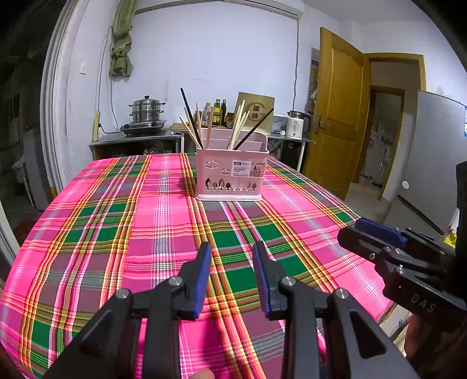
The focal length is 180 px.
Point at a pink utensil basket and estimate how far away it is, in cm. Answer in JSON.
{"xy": [227, 174], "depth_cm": 35.9}
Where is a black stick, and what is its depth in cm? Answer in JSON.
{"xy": [242, 142], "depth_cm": 34.1}
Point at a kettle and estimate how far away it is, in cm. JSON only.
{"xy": [295, 128], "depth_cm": 133.1}
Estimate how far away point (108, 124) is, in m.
1.21
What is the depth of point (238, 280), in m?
0.21
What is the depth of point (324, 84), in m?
1.23
